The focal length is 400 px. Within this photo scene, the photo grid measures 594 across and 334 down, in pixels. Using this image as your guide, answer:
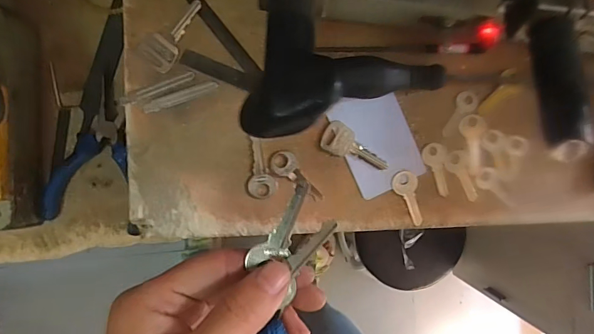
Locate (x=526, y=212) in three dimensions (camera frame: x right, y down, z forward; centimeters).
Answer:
(18.4, 3.6, 30.2)

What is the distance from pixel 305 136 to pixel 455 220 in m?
0.14

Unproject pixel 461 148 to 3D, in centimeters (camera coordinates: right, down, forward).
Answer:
(12.8, -1.5, 29.6)

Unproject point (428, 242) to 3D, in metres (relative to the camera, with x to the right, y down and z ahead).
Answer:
(0.320, 0.182, 0.929)

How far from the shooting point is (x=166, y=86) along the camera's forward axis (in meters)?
0.29

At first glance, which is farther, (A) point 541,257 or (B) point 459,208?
(A) point 541,257

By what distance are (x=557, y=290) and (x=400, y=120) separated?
0.58 m

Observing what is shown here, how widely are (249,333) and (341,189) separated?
0.16 metres

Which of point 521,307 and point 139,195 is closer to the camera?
point 139,195

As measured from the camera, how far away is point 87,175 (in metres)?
0.41

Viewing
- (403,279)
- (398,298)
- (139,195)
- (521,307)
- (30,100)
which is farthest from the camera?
(398,298)

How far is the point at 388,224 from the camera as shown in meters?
0.30

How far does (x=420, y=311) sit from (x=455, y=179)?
103.5 cm

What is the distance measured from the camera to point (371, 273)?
970mm

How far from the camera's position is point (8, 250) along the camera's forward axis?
1.347 ft

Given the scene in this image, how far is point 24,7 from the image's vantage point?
41.0 centimetres

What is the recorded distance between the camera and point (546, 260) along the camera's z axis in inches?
26.49

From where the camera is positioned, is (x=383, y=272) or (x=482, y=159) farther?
(x=383, y=272)

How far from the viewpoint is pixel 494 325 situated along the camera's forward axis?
121.5cm

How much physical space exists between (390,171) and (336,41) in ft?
0.34

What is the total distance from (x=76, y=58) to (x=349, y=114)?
11.60 inches

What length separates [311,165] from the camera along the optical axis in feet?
0.96

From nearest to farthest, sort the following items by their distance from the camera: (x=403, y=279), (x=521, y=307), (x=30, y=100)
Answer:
(x=30, y=100) → (x=521, y=307) → (x=403, y=279)
